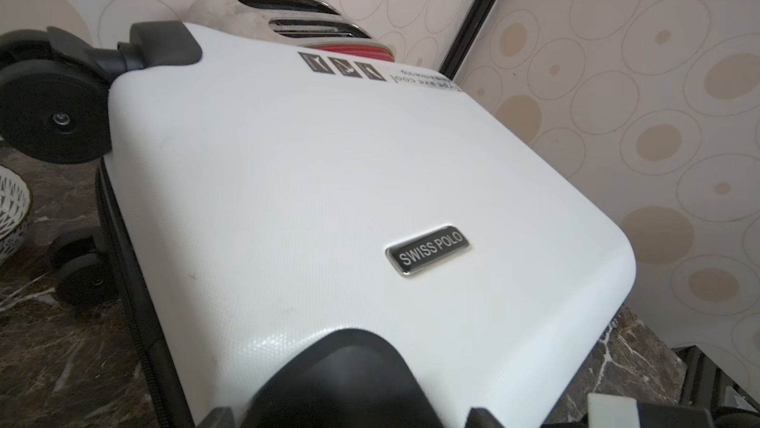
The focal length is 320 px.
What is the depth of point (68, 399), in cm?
25.2
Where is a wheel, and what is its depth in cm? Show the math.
Location: (45, 96)
Endpoints: (49, 60), (49, 162)
Size in the image = 162 - 60 = 102 px
Real size ≈ 5.3 cm
Depth = focal length · real size / size in the image = 320 · 5.3 / 102 = 16.6 cm
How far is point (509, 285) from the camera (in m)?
0.16
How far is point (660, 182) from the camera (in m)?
0.58
